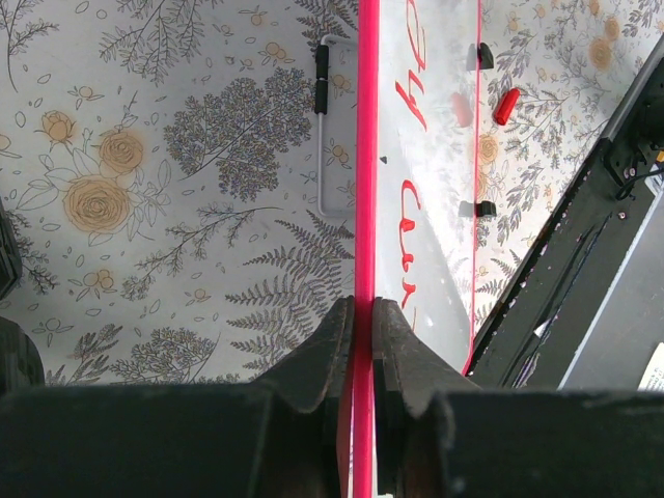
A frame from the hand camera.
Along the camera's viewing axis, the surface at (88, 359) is 12.7 in out.
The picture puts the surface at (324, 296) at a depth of 15.2 in.
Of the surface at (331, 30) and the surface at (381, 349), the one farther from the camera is the surface at (331, 30).
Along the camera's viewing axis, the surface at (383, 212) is 6.0 in out.
